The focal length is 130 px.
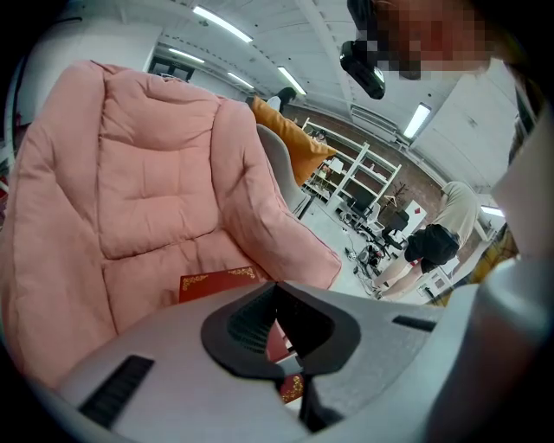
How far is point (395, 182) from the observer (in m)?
2.76

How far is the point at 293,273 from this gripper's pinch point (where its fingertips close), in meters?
0.23

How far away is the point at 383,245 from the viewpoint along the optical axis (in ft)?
8.80

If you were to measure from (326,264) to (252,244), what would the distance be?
21.0 cm

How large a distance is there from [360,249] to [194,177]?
2795 mm

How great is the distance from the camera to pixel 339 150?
3385mm

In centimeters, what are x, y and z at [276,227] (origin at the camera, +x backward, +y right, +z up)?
(-34.8, 0.3, -2.2)

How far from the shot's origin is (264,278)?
13.76 inches

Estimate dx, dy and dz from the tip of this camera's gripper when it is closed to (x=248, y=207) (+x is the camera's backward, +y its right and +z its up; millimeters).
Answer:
(-268, -88, 88)

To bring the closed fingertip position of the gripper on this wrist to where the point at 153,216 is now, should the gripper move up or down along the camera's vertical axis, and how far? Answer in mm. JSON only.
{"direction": "up", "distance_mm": 59}

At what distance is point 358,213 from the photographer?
9.651 ft

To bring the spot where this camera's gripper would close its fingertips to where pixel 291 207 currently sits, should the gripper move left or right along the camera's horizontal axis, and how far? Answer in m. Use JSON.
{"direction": "right", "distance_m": 0.064}

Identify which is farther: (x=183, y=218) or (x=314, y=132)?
(x=314, y=132)

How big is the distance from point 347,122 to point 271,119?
174.23 inches

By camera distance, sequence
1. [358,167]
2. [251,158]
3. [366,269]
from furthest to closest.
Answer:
[358,167] → [366,269] → [251,158]

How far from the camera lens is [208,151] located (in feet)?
1.30

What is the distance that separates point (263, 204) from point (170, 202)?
0.28 m

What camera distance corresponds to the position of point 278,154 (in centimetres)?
44.1

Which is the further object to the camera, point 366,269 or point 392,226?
point 392,226

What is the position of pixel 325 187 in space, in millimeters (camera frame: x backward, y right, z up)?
(-3721, 1487, 948)

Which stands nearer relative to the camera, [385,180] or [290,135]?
[290,135]

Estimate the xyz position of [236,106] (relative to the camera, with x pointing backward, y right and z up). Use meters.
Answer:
(-0.405, -0.150, 0.437)

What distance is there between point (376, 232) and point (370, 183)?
132.2 centimetres

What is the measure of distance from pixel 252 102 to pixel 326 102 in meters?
4.46

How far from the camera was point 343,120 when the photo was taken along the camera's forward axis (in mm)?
3251

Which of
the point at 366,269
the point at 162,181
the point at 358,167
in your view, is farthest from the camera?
the point at 358,167

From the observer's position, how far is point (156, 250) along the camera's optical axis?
285 millimetres
